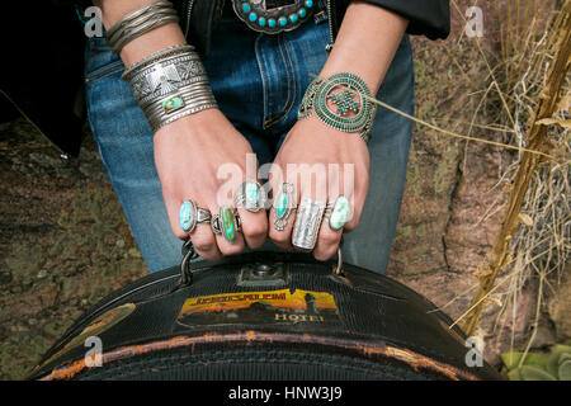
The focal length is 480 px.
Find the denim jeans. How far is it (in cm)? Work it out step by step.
Pixel: (260, 118)
Edge pixels: (90, 123), (410, 136)
Apparent size = sqrt((410 - 90)^2 + (136 - 123)^2) = 320 px
Physical size: about 31.9 cm
Depth = focal length * physical size / apparent size = 480 * 31.9 / 320 = 47.9 cm
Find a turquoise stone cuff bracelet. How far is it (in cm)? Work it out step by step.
Pixel: (340, 103)
Edge pixels: (306, 90), (373, 116)
Apparent size = sqrt((373 - 306)^2 + (116 - 90)^2) = 72 px
Physical size: about 6.3 cm
Depth = focal length * physical size / apparent size = 480 * 6.3 / 72 = 42.0 cm
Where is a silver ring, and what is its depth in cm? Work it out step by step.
Pixel: (307, 223)
Edge pixels: (301, 248), (314, 201)
Apparent size = sqrt((314 - 301)^2 + (248 - 201)^2) = 49 px
Physical size: about 3.9 cm
Depth = focal length * physical size / apparent size = 480 * 3.9 / 49 = 38.2 cm
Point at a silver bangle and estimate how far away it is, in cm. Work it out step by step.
Pixel: (170, 85)
Edge pixels: (132, 86), (208, 84)
Apparent size = sqrt((208 - 132)^2 + (86 - 84)^2) = 76 px
Physical size: about 6.4 cm
Depth = focal length * physical size / apparent size = 480 * 6.4 / 76 = 40.4 cm
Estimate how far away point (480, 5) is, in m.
0.660
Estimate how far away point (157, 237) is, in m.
0.486
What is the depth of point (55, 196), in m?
0.646
